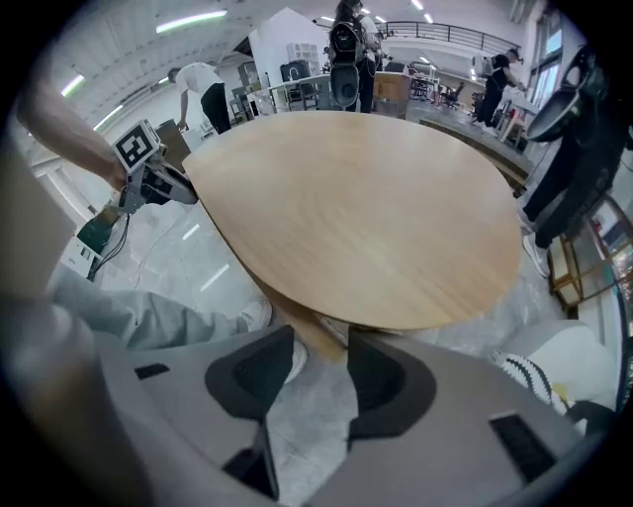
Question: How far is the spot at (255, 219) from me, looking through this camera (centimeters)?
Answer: 12.5

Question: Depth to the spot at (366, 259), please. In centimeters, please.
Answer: 9.3

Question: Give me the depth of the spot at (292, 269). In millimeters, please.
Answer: 94

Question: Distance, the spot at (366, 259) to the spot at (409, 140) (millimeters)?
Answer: 273

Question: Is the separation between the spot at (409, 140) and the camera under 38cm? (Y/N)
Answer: Y.

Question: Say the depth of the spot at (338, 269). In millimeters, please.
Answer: 91

